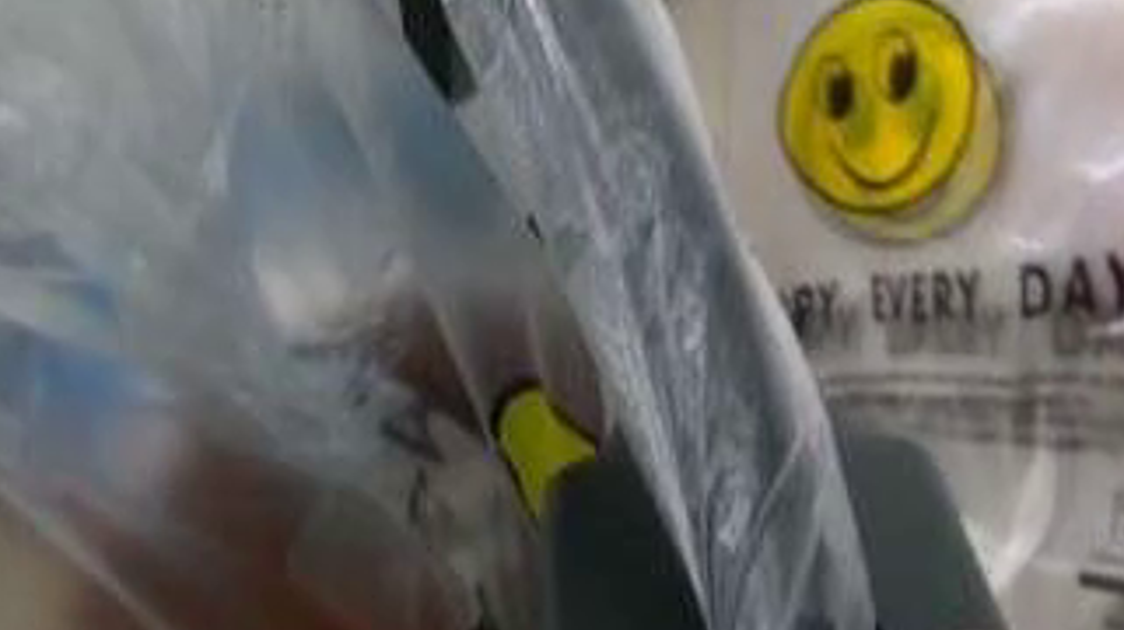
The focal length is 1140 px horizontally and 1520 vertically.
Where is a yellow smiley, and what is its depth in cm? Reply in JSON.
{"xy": [887, 92], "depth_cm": 41.2}
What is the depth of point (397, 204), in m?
0.161
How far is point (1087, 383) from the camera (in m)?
0.363
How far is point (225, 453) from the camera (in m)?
0.189
